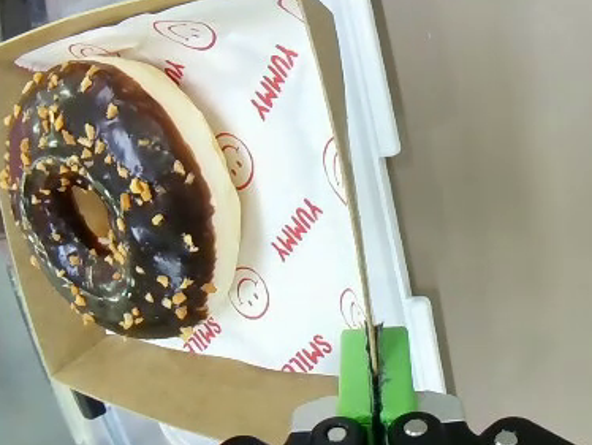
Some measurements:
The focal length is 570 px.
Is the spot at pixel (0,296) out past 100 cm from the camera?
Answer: Yes
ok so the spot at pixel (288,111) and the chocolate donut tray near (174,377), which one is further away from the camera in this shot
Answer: chocolate donut tray near (174,377)
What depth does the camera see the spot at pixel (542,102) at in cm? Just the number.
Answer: 32.3
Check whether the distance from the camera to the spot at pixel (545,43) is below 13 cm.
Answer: No
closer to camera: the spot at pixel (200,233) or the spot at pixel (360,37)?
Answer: spot at pixel (200,233)
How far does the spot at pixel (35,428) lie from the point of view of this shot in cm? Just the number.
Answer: 257.3
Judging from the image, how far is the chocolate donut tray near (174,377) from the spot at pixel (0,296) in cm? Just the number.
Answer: 253.1
